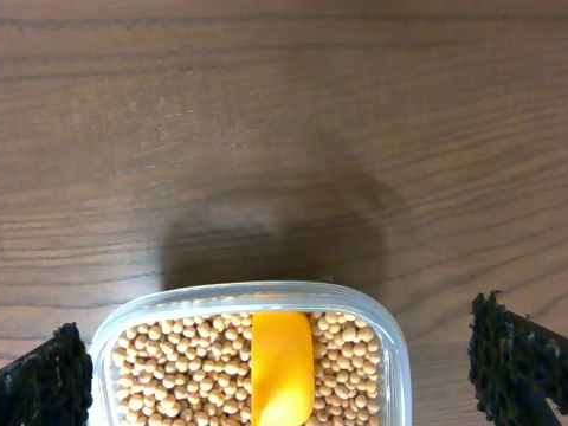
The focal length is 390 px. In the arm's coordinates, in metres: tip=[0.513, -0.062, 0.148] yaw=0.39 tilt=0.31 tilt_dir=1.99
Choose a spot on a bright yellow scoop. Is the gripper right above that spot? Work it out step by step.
Bright yellow scoop: at (281, 360)
Spot straight below the gripper: (269, 237)
Gap right in the picture ≈ 0.006 m
Gap up in the picture ≈ -0.048 m
Picture right, in the arm's axes = (cos(yaw), sin(yaw)) = (cos(0.39), sin(0.39)) = (0.925, 0.380)
Picture up, in the arm's axes = (-sin(yaw), cos(yaw)) = (-0.380, 0.925)
Move = gap right * picture right + gap up * picture up = 0.006 * (0.925, 0.380) + (-0.048) * (-0.380, 0.925) = (0.024, -0.042) m
New position = tip + move = (0.513, -0.062) + (0.024, -0.042) = (0.537, -0.104) m
Distance to move = sqrt(0.024^2 + (-0.042)^2) = 0.048 m
Lined up (within 0.02 m)? 0.048 >= 0.02, so no
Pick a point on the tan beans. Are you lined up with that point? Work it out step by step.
Tan beans: at (175, 367)
Spot straight below the gripper: (269, 237)
Gap right in the picture ≈ -0.048 m
Gap up in the picture ≈ -0.059 m
Picture right, in the arm's axes = (cos(yaw), sin(yaw)) = (cos(0.39), sin(0.39)) = (0.925, 0.380)
Picture up, in the arm's axes = (-sin(yaw), cos(yaw)) = (-0.380, 0.925)
Move = gap right * picture right + gap up * picture up = -0.048 * (0.925, 0.380) + (-0.059) * (-0.380, 0.925) = (-0.022, -0.073) m
New position = tip + move = (0.513, -0.062) + (-0.022, -0.073) = (0.491, -0.135) m
Distance to move = sqrt((-0.022)^2 + (-0.073)^2) = 0.076 m
Lined up (within 0.02 m)? 0.076 >= 0.02, so no
